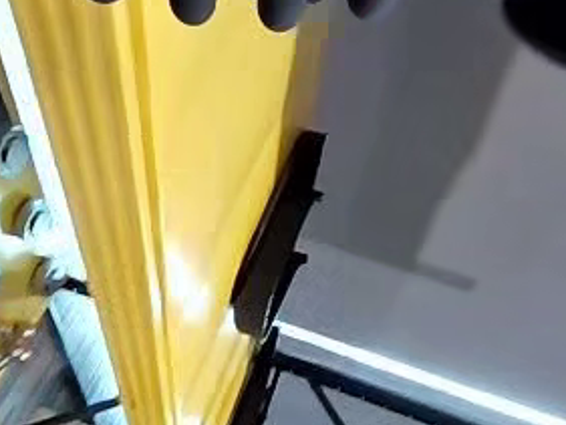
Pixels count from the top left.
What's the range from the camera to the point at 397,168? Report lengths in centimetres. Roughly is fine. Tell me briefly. Looks like 122 centimetres.
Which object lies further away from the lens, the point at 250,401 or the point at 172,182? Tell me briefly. Farther: the point at 250,401
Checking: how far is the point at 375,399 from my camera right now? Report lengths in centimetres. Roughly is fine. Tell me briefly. 133 centimetres, roughly.
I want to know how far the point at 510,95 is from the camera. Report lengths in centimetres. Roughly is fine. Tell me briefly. 104 centimetres, roughly.
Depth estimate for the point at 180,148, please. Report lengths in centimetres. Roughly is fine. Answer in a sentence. It's 34 centimetres away.
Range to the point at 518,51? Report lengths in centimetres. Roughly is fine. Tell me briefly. Estimated at 98 centimetres.
